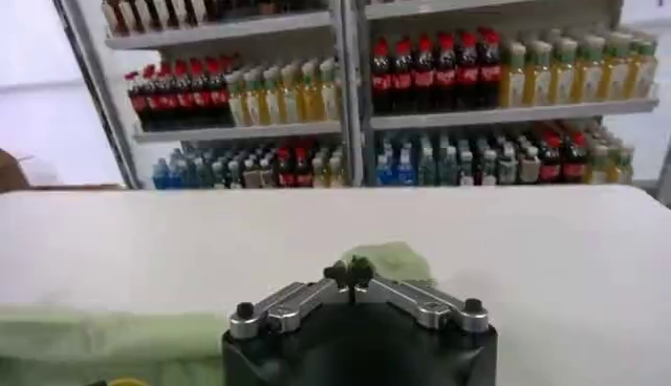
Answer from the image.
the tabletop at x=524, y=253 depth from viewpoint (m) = 0.39
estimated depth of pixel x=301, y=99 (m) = 1.28
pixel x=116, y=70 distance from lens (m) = 2.02
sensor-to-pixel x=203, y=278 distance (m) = 0.41
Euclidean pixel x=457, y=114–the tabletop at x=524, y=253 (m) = 0.87
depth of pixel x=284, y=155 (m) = 1.39
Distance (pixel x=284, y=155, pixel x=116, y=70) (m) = 1.39
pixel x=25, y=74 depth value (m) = 2.12
